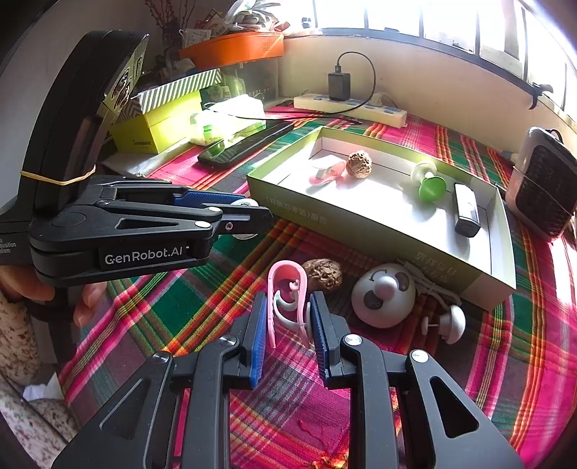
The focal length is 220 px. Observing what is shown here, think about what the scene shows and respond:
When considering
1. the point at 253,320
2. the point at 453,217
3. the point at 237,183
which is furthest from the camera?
the point at 237,183

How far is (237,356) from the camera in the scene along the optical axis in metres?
0.075

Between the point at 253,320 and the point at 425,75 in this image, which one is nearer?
the point at 253,320

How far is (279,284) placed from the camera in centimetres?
12.4

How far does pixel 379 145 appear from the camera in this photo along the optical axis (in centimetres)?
23.3

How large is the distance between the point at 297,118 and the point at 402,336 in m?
0.419

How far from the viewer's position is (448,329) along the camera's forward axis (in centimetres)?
10.3

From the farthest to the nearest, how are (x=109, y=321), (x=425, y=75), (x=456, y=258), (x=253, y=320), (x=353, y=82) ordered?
(x=353, y=82) → (x=425, y=75) → (x=109, y=321) → (x=456, y=258) → (x=253, y=320)

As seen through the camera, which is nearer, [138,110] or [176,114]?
[138,110]

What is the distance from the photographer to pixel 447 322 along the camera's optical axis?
0.345 feet

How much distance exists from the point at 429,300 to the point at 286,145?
275 mm

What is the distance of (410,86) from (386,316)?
0.540m

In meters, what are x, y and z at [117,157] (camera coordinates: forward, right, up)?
(0.441, -0.463, 0.232)

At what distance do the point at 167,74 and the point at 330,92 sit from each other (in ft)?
1.959

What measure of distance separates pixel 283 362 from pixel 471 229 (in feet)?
0.646

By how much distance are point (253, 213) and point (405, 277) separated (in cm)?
10.8

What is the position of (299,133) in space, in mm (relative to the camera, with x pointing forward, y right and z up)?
(337, 22, 180)

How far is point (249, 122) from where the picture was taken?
354mm

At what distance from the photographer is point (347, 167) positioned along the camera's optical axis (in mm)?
229

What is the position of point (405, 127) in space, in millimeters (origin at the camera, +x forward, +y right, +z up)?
(358, 239, 230)

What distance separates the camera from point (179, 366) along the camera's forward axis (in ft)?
0.216

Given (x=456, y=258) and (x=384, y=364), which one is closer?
(x=384, y=364)

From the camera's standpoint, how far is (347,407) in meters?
0.098
